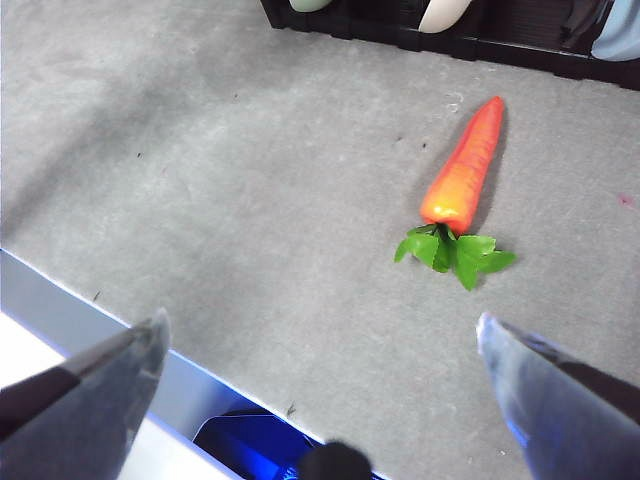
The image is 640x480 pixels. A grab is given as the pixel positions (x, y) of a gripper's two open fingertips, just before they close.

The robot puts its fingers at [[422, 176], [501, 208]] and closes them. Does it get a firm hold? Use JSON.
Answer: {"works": true}

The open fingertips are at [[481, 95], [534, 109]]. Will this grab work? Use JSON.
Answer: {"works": false, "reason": "slips"}

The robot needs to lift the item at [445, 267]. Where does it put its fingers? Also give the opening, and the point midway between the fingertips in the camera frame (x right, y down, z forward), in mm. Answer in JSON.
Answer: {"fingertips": [[431, 172], [498, 195]], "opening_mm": 57, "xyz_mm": [110, -45, 367]}

